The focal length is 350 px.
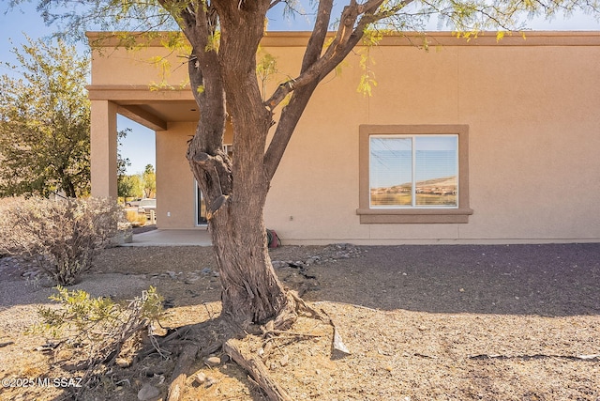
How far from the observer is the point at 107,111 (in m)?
8.65

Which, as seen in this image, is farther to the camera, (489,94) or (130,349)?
(489,94)

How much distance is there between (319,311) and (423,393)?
1663mm

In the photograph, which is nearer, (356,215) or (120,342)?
(120,342)

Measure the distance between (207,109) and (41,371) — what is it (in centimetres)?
278

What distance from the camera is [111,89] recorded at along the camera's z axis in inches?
339

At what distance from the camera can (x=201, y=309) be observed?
4.54 m

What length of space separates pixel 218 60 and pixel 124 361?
112 inches

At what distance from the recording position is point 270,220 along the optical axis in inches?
340

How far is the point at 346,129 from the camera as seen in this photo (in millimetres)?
8562

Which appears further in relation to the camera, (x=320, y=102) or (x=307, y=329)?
(x=320, y=102)

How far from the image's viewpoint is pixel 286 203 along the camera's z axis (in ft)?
28.3

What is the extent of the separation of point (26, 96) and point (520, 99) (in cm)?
1341

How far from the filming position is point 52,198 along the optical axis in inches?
218

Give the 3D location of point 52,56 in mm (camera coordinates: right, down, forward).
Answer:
(-7453, -4311, 10656)

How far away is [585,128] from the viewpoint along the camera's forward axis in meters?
8.45

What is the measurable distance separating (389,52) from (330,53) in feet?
18.0

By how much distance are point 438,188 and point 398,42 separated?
3.62 m

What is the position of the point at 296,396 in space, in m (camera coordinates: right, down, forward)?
(-0.02, 1.49, 2.69)

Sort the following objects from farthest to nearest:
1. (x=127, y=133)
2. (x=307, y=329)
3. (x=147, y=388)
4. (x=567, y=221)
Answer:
(x=127, y=133) → (x=567, y=221) → (x=307, y=329) → (x=147, y=388)

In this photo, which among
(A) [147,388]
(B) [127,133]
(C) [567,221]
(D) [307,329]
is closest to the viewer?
(A) [147,388]

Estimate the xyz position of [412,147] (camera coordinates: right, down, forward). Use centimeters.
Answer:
(274, -127, 861)

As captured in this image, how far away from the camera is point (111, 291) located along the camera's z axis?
5.17 meters
